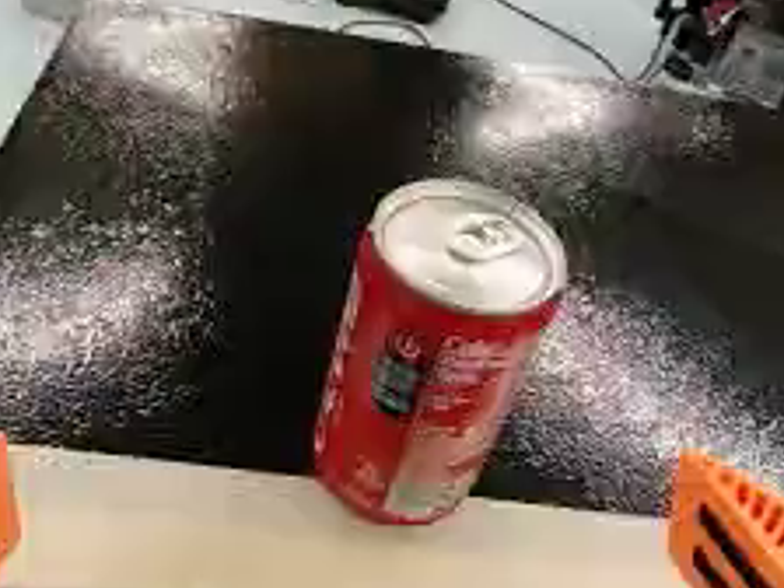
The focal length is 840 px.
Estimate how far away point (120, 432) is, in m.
0.297
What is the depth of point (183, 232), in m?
0.379
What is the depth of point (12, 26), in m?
2.052
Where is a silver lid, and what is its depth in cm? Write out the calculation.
Pixel: (474, 246)
Endpoints: (379, 214), (562, 283)
Span in pixels = sqrt((562 - 379)^2 + (283 - 214)^2) = 196 px
Physical span: about 5.4 cm
Depth = focal length * physical span / span in pixels = 840 * 5.4 / 196 = 23.1 cm
